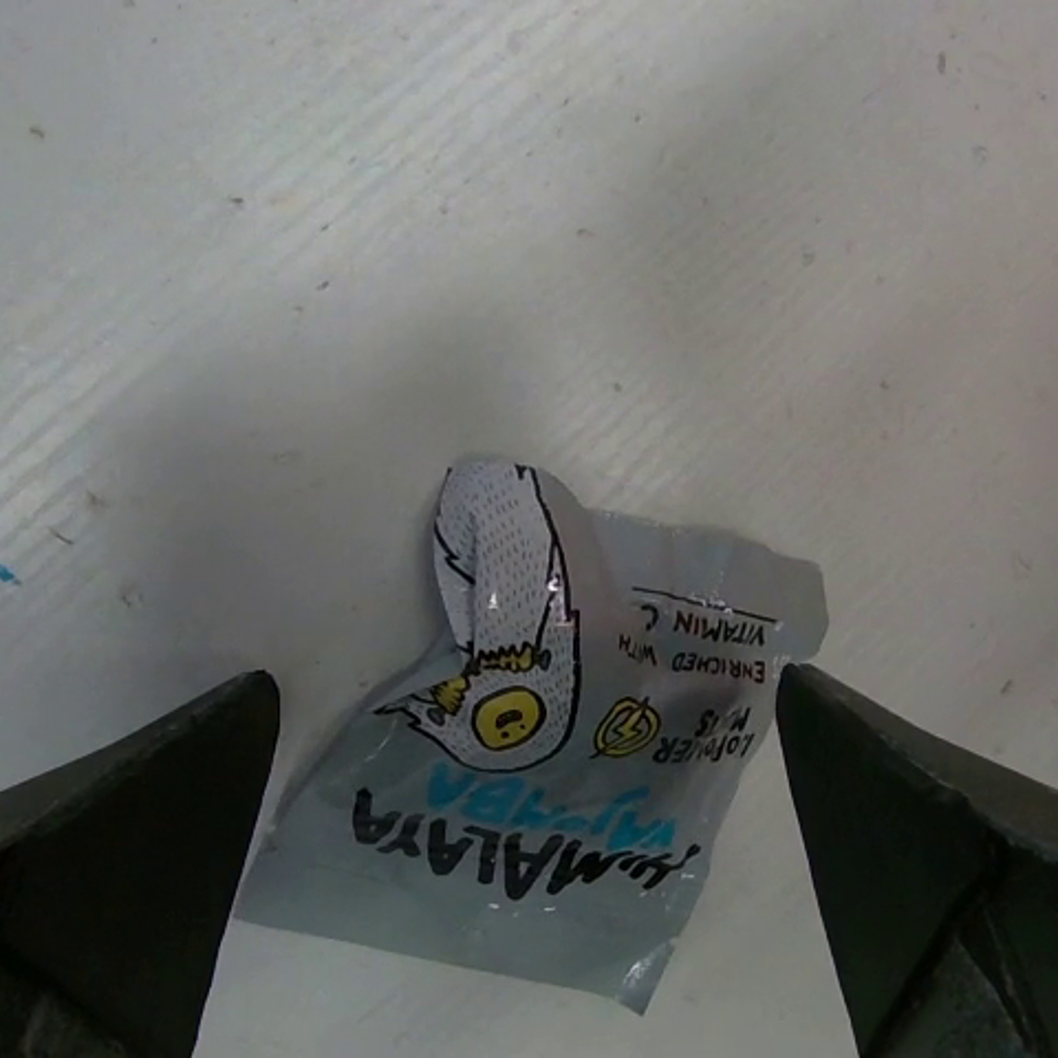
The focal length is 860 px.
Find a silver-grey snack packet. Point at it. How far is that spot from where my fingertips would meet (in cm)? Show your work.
Where the fingertips would meet: pixel (528, 678), depth ≈ 14.8 cm
Silver-grey snack packet: pixel (514, 810), depth ≈ 15.7 cm
Forward = object depth - fingertip depth = 15.7 - 14.8 = 0.9 cm
Right of the fingertips ≈ -0.3 cm
Down from the fingertips ≈ 2.6 cm
Straight-line distance = √(forward² + right² + down²) = √(0.9² + (-0.3)² + 2.6²) = 2.8 cm
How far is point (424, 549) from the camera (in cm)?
15.4
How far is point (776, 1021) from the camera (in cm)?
20.4
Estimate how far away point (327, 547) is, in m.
0.15
